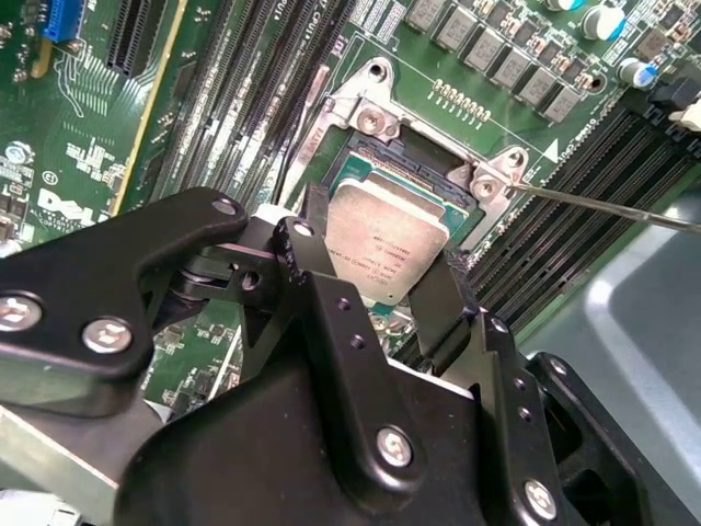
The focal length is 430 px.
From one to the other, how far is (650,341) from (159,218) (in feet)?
0.531

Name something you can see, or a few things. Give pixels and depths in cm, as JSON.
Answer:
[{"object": "thin locking lever", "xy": [613, 207], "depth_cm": 11.2}, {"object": "cpu", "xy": [389, 243], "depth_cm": 14.8}]

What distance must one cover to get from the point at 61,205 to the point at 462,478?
0.162 m

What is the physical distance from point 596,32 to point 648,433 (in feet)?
0.403

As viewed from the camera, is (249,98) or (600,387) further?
(600,387)

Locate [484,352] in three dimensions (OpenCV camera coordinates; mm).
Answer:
(33, 22, 105)

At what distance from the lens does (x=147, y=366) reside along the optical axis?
6.4 cm

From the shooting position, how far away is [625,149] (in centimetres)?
14.6

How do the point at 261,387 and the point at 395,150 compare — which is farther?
the point at 395,150

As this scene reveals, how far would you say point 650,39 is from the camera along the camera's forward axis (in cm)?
12.8

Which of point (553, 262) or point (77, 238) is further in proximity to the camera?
point (553, 262)

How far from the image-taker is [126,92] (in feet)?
0.450

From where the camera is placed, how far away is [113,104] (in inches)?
5.47

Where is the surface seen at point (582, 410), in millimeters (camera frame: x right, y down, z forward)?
(55, 35, 101)

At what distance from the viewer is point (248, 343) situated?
0.110 m

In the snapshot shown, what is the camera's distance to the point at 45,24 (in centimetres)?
11.7

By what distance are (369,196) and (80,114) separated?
99 millimetres

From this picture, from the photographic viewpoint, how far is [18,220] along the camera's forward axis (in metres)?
0.162
